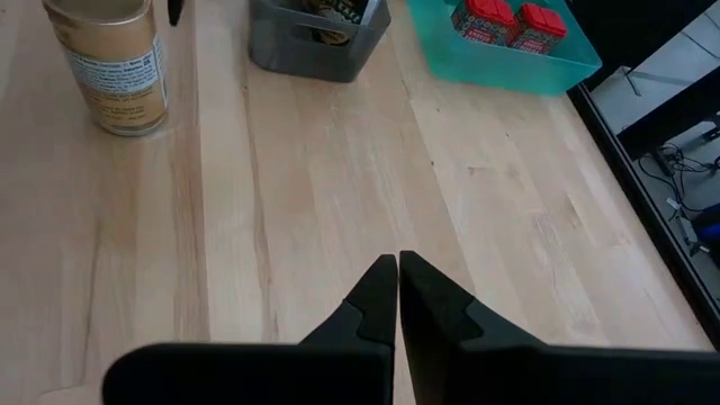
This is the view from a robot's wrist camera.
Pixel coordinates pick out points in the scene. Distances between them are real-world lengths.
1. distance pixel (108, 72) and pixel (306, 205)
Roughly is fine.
Approx. 7 inches.
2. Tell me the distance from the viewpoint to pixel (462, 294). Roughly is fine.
Approx. 3 inches.
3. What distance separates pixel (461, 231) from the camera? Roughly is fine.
Approx. 15 inches.
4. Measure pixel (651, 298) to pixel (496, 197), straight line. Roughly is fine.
Approx. 9 inches.
